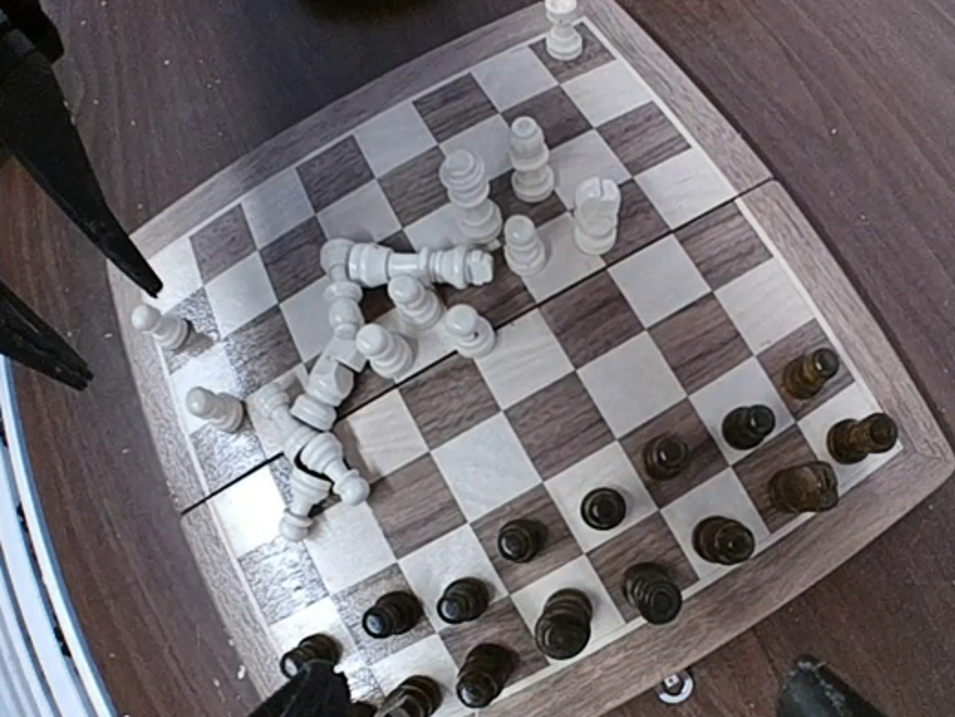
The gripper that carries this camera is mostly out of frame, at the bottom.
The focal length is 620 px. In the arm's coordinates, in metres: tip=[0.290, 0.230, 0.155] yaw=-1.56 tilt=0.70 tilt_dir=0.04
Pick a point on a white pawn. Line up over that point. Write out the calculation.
White pawn: pixel (169, 331)
Where the gripper would land: (568, 633)
Offset right in the image ~ -0.167 m
Offset up in the image ~ 0.107 m
Image right, in the arm's axes = (cos(yaw), sin(yaw)) = (cos(-1.56), sin(-1.56)) = (0.011, -1.000)
Image up, in the arm's axes = (-sin(yaw), cos(yaw)) = (1.000, 0.011)
Move = offset right * image right + offset up * image up = -0.167 * (0.011, -1.000) + 0.107 * (1.000, 0.011) = (0.105, 0.168) m
New position = tip + move = (0.290, 0.230) + (0.105, 0.168) = (0.395, 0.398) m
Distance to move = sqrt(0.105**2 + 0.168**2) = 0.198 m
Lined up before the move (within 0.02 m)? 0.198 >= 0.02, so no
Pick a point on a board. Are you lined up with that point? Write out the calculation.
Board: pixel (633, 342)
Where the gripper would land: (568, 633)
Offset right in the image ~ 0.026 m
Offset up in the image ~ 0.098 m
Image right, in the arm's axes = (cos(yaw), sin(yaw)) = (cos(-1.56), sin(-1.56)) = (0.011, -1.000)
Image up, in the arm's axes = (-sin(yaw), cos(yaw)) = (1.000, 0.011)
Move = offset right * image right + offset up * image up = 0.026 * (0.011, -1.000) + 0.098 * (1.000, 0.011) = (0.098, -0.025) m
New position = tip + move = (0.290, 0.230) + (0.098, -0.025) = (0.388, 0.205) m
Distance to move = sqrt(0.098**2 + (-0.025)**2) = 0.101 m
Lined up (within 0.02 m)? 0.101 >= 0.02, so no
